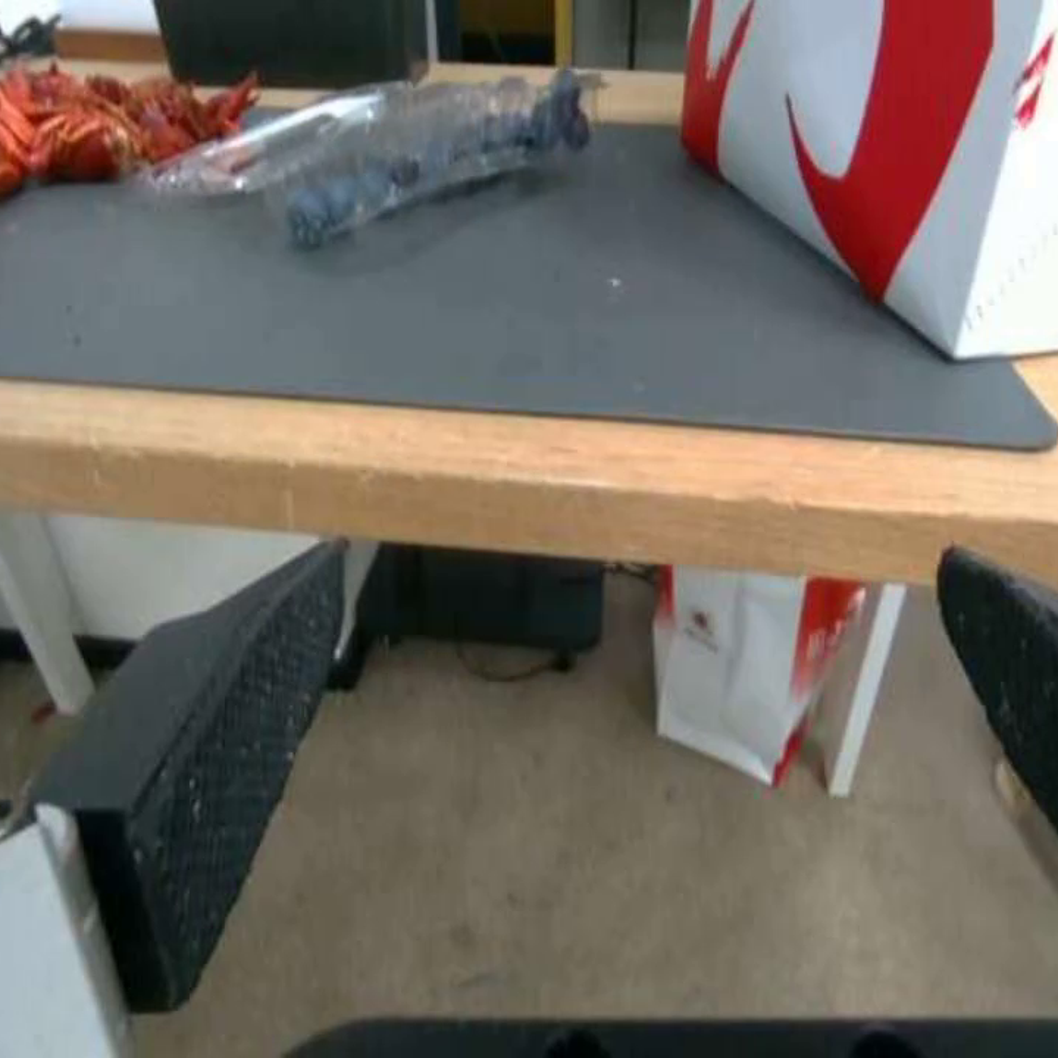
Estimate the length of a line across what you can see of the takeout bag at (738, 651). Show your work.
Physical size ≈ 26.4 cm
Edge pixels: (656, 617), (821, 687)
Apparent size = √((821 − 656)² + (687 − 617)²) = 179 px
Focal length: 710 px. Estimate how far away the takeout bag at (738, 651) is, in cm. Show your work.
Depth = focal length × physical size ÷ apparent size = 710 × 26.4 ÷ 179 = 104.7 cm
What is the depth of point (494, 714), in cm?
123.9
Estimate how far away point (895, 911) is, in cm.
103.4
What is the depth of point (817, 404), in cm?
25.9
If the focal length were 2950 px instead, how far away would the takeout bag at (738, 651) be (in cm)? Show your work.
Depth = focal length × physical size ÷ apparent size = 2950 × 26.4 ÷ 179 = 435.1 cm
